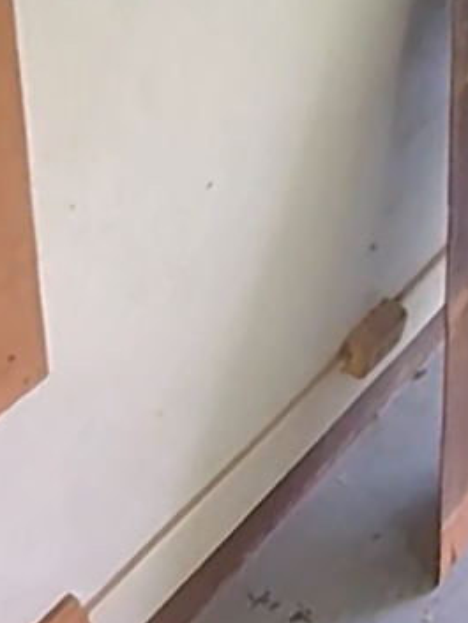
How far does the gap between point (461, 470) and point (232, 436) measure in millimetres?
460

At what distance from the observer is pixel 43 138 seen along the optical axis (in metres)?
0.774

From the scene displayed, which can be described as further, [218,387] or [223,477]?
[223,477]

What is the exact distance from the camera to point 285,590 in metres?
1.709

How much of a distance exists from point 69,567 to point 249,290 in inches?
14.87

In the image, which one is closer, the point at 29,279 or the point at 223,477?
the point at 29,279

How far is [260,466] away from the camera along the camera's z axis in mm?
1511

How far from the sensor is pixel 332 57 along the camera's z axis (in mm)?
1086

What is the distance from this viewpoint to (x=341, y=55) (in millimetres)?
1093

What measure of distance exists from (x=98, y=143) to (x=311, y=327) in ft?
2.052

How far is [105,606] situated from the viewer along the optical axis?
1303mm

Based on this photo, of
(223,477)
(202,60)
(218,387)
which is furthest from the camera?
(223,477)

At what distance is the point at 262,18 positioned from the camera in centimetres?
94.1

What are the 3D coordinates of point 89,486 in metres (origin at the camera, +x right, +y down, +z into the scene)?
(-0.159, 0.194, 1.146)

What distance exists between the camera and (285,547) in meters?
1.748

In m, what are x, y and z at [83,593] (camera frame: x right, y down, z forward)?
(-0.177, 0.337, 1.235)

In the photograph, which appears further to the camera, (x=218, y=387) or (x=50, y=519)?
(x=218, y=387)

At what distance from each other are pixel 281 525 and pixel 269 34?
102.5 centimetres

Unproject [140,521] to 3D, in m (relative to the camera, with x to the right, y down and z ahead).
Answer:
(-0.114, 0.260, 1.275)

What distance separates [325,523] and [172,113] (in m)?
1.065

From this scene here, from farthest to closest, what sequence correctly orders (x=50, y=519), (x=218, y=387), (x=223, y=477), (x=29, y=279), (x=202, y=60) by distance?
(x=223, y=477)
(x=218, y=387)
(x=50, y=519)
(x=202, y=60)
(x=29, y=279)

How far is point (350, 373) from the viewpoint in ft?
5.254

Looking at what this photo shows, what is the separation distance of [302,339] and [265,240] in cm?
26.5
